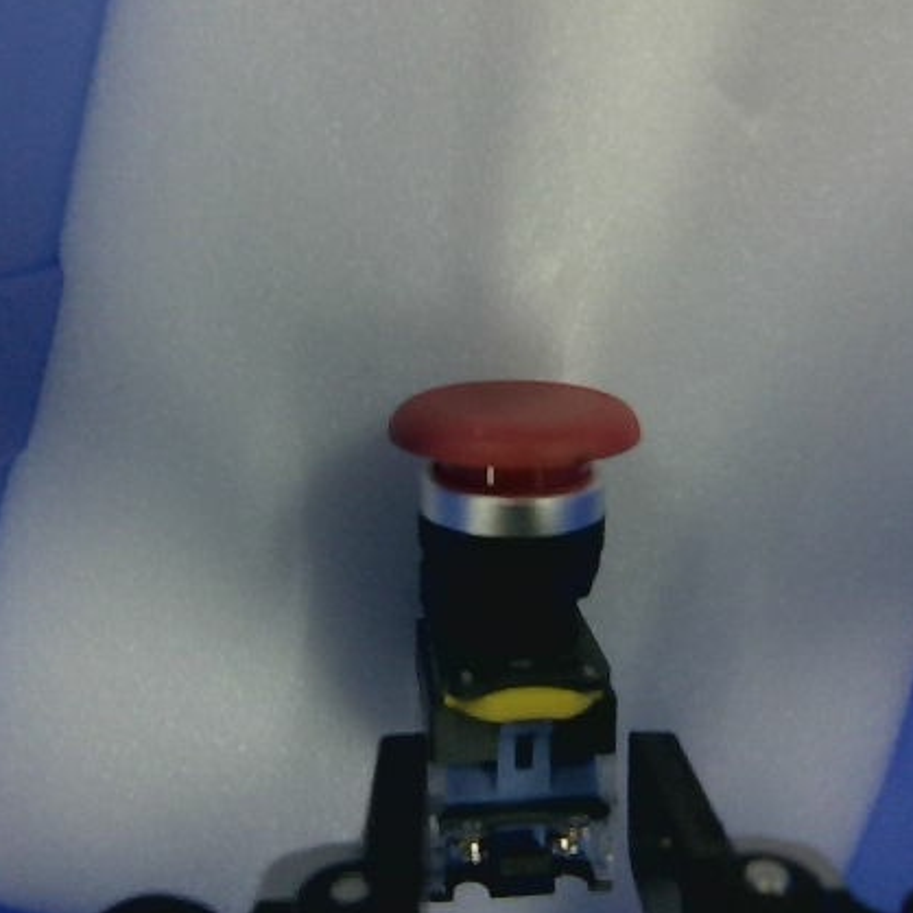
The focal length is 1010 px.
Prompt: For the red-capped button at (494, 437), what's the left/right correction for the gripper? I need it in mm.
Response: 6 mm to the left.

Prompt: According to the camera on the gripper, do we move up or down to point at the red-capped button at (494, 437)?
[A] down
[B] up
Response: B

